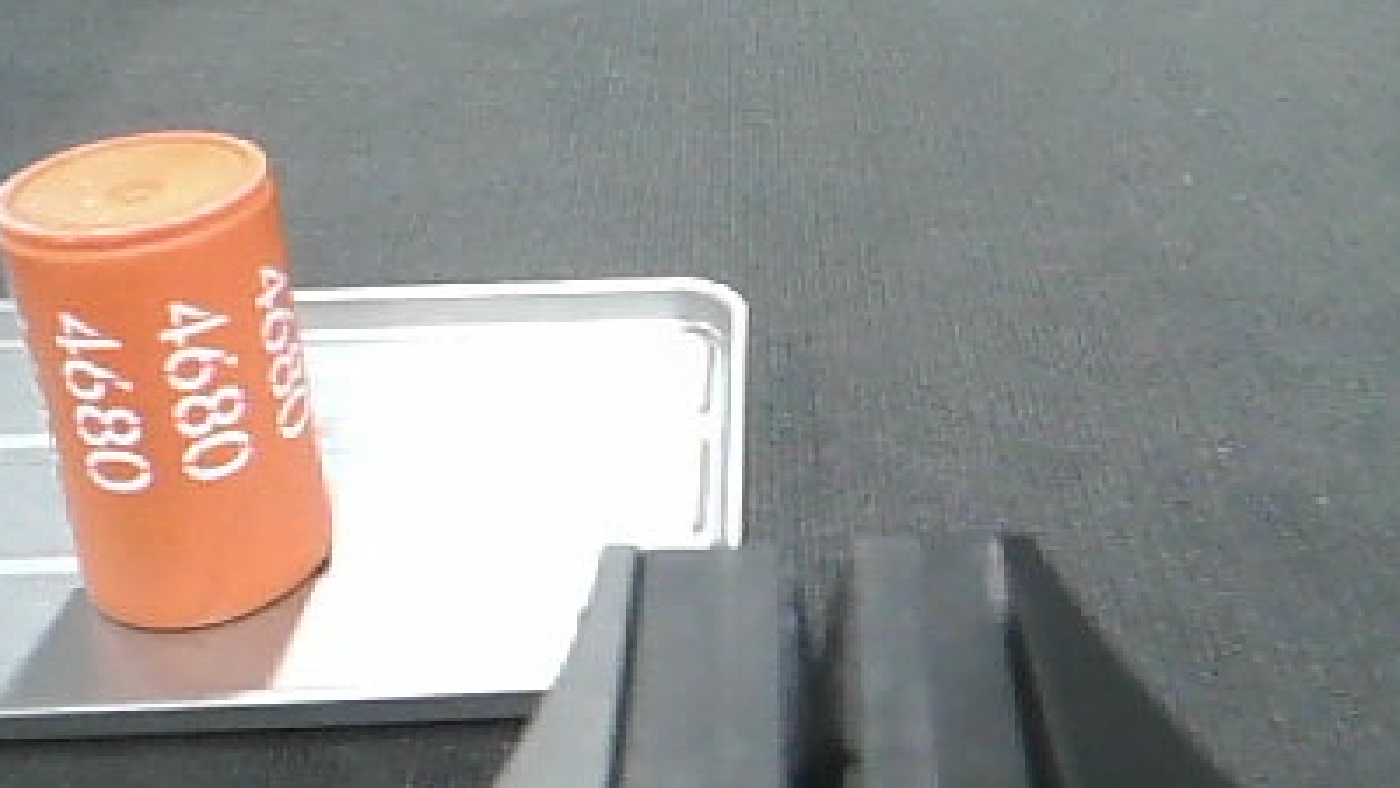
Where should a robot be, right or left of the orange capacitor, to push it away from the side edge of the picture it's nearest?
Left
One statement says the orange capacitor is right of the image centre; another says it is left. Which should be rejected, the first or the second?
The first
